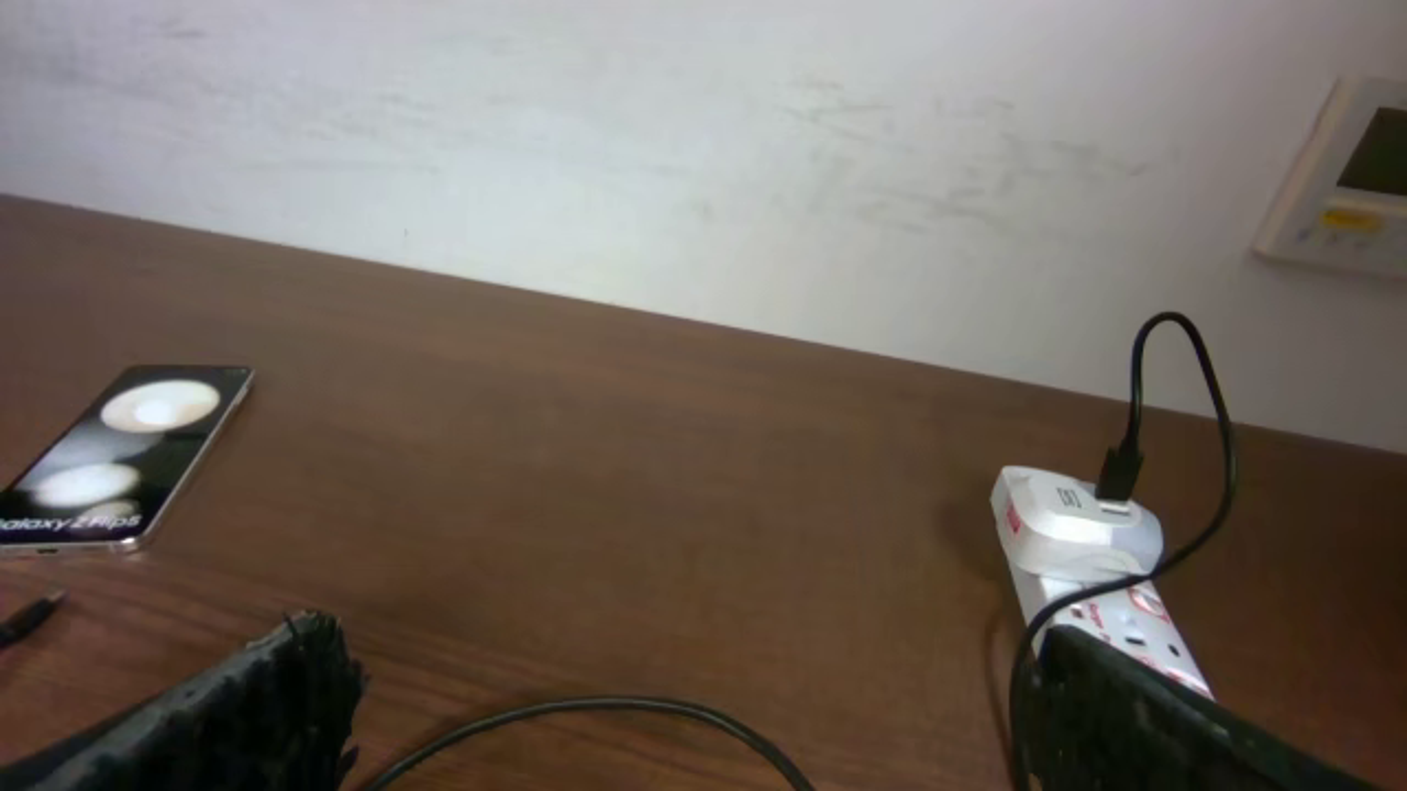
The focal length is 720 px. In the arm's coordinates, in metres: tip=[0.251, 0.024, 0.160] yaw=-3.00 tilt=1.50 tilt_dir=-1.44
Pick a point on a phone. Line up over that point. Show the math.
Phone: pixel (91, 495)
Going straight down, the gripper lands: below the image
Offset right in the image ≈ -0.274 m
Offset up in the image ≈ 0.206 m
Image right, in the arm's axes = (cos(yaw), sin(yaw)) = (cos(-3.00), sin(-3.00)) = (-0.990, -0.141)
Image up, in the arm's axes = (-sin(yaw), cos(yaw)) = (0.141, -0.990)
Move = offset right × image right + offset up × image up = -0.274 × (-0.990, -0.141) + 0.206 × (0.141, -0.990) = (0.300, -0.165) m
New position = tip + move = (0.251, 0.024) + (0.300, -0.165) = (0.551, -0.141) m
Distance to move = √(0.300² + (-0.165)²) = 0.342 m
Lined up before the move (within 0.02 m)? 0.342 ≥ 0.02, so no
